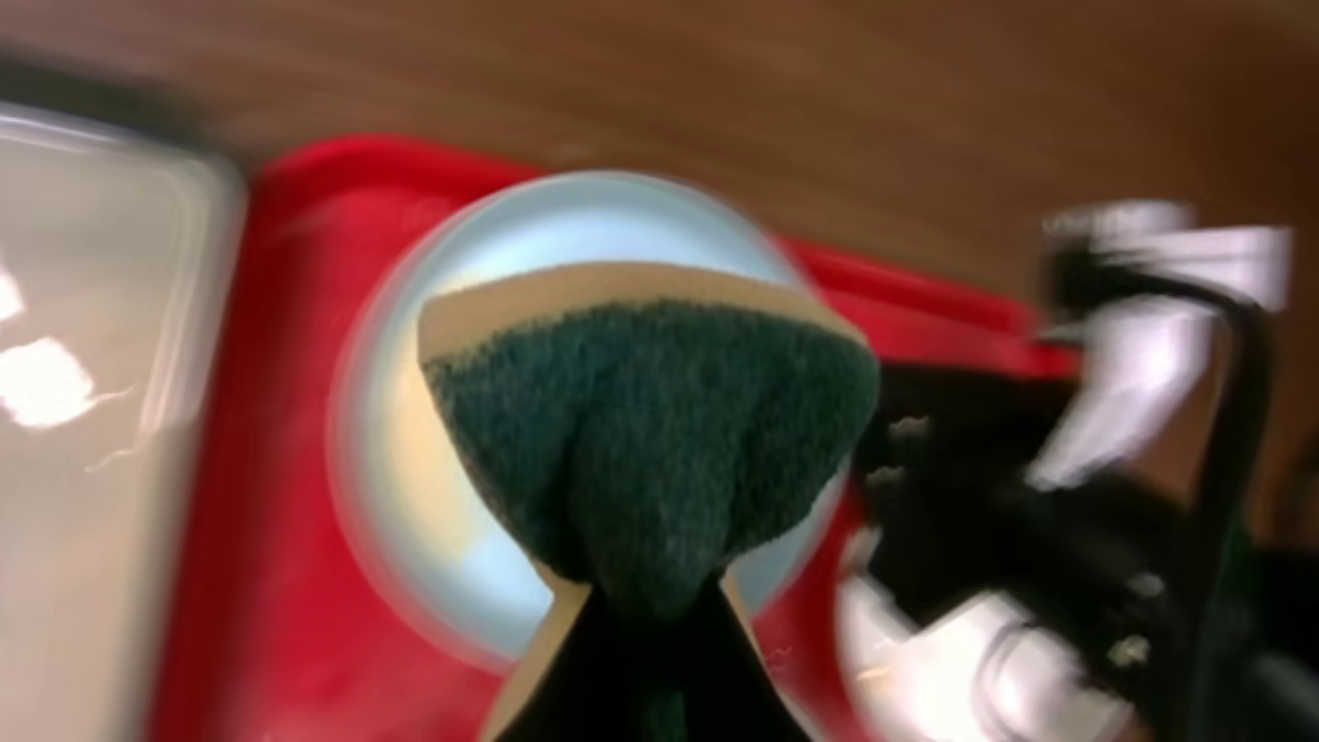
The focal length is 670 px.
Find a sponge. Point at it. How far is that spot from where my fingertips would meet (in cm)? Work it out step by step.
Where the fingertips would meet: pixel (654, 609), depth ≈ 9.5 cm
Sponge: pixel (656, 390), depth ≈ 7.8 cm
Forward = object depth - fingertip depth = 7.8 - 9.5 = -1.7 cm
Right of the fingertips ≈ 0.0 cm
Down from the fingertips ≈ -3.2 cm
Total distance = √(forward² + right² + down²) = √((-1.7)² + 0.0² + (-3.2)²) = 3.6 cm
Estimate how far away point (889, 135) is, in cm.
33.6
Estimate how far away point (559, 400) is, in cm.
7.7
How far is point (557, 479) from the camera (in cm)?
8.0
